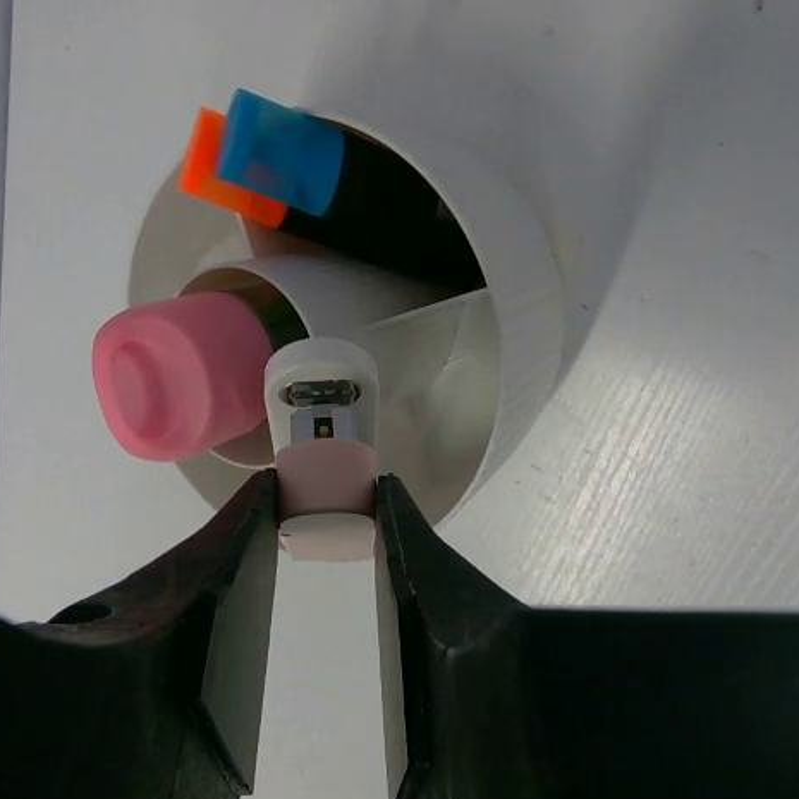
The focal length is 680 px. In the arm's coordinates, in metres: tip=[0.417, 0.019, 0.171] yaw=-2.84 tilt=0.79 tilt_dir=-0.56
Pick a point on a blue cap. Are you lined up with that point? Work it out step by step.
Blue cap: pixel (279, 153)
Spot straight below the gripper: (327, 494)
Offset right in the image ≈ -0.048 m
Offset up in the image ≈ 0.076 m
Image right, in the arm's axes = (cos(yaw), sin(yaw)) = (cos(-2.84), sin(-2.84)) = (-0.955, -0.297)
Image up, in the arm's axes = (-sin(yaw), cos(yaw)) = (0.297, -0.955)
Move = offset right · image right + offset up · image up = -0.048 · (-0.955, -0.297) + 0.076 · (0.297, -0.955) = (0.068, -0.058) m
Target = tip + move = (0.417, 0.019) + (0.068, -0.058) = (0.485, -0.039) m
Distance to move = √(0.068² + (-0.058)²) = 0.089 m
Lined up (within 0.02 m)? 0.089 ≥ 0.02, so no
